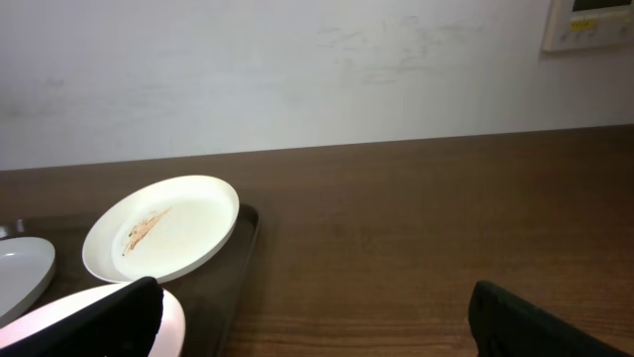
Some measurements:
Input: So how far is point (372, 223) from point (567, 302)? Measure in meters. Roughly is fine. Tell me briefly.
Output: roughly 0.20 m
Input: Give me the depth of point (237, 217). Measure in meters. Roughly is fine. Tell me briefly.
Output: 0.44 m or so.
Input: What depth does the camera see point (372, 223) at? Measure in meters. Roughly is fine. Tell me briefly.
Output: It's roughly 0.40 m from the lens.
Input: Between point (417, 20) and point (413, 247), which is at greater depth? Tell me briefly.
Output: Point (417, 20) is further away.
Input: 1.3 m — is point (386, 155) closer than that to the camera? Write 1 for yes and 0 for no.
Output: 1
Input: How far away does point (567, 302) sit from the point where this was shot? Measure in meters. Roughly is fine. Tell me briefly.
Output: 0.28 m from the camera.
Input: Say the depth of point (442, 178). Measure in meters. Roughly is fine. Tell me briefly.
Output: I'd say 0.48 m.
